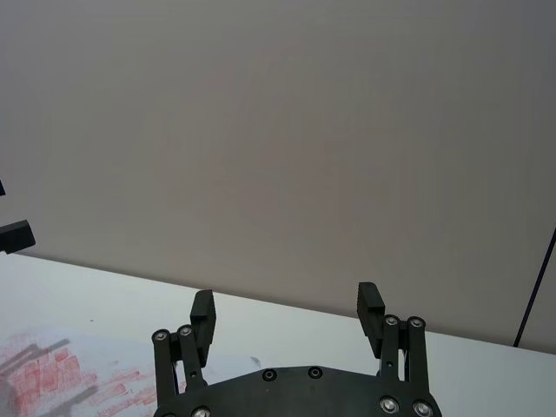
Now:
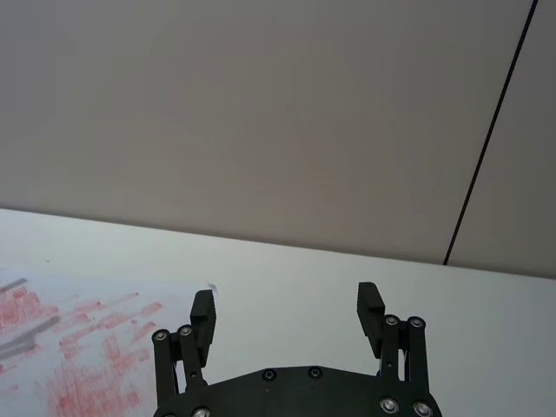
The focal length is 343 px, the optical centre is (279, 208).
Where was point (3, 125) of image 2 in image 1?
[65, 184]
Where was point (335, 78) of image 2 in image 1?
[391, 146]
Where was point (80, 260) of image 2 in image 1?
[122, 321]
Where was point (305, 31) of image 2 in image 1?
[361, 101]
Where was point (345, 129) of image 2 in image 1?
[400, 198]
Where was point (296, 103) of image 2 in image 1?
[349, 170]
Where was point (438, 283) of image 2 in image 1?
[509, 371]
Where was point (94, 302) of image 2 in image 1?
[133, 371]
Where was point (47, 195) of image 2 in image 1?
[96, 250]
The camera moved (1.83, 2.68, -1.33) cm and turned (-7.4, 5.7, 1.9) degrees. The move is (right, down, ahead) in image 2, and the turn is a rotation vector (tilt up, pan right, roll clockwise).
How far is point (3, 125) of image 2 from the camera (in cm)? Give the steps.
In image 1: (65, 184)
Lens distortion: small
Corrected for the turn = (65, 184) rotated by (7.4, -5.7, -1.9) degrees = (8, 144)
Disparity in y = 144 - 125 = 19 px
Pixels from centre = 144 - 208 = -64 px
Depth = (focal length * move down - pixels from centre * move ahead) / disparity = (343 * 2.68 - (-64) * (-1.33)) / 19 = (919.24 - 85.12) / 19 = 834.12 / 19 = 43.9 cm
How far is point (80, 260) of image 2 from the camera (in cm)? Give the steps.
In image 1: (122, 321)
Lens distortion: small
Corrected for the turn = (122, 321) rotated by (7.4, -5.7, -1.9) degrees = (88, 284)
Disparity in y = 284 - 260 = 24 px
Pixels from centre = 284 - 208 = 76 px
Depth = (focal length * move down - pixels from centre * move ahead) / disparity = (343 * 2.68 - 76 * (-1.33)) / 24 = (919.24 - (-101.08)) / 24 = 1020.32 / 24 = 42.5 cm
